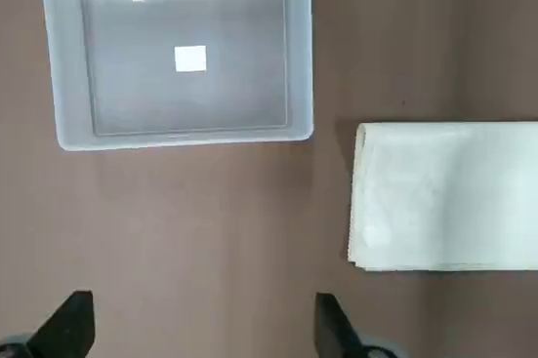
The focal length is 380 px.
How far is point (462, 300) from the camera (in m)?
0.615
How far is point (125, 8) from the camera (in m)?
0.553
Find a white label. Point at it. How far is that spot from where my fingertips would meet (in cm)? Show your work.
Where the fingertips would meet: at (207, 299), depth ≈ 15.6 cm
White label: at (190, 59), depth ≈ 56.5 cm
Ahead = object depth − fingertip depth = 56.5 − 15.6 = 40.9 cm
Right of the fingertips ≈ -4.6 cm
Down from the fingertips ≈ -22.6 cm
Total distance = √(ahead² + right² + down²) = √(40.9² + (-4.6)² + (-22.6)²) = 47.0 cm
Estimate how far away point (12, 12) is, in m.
0.550
